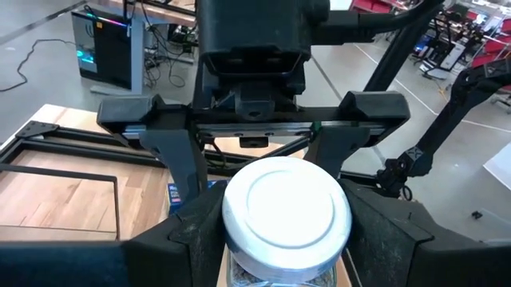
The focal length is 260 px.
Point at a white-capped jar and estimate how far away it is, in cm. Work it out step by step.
Pixel: (285, 211)
Edges: (223, 220), (351, 220)
Size in pixels = 351 - 223 = 128 px
Physical size ~ 4.2 cm
Distance = focal length * physical size / size in pixels = 260 * 4.2 / 128 = 8.5 cm
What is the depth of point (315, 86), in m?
3.522
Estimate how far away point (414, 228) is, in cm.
6.3
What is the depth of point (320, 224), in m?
0.084
